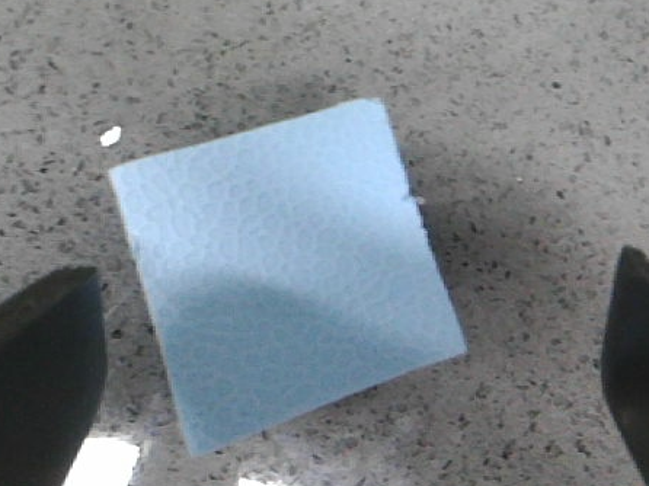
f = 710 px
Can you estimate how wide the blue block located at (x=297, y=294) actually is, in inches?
I'd put it at 2.3 in.

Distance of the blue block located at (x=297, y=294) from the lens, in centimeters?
14.6 cm from the camera.

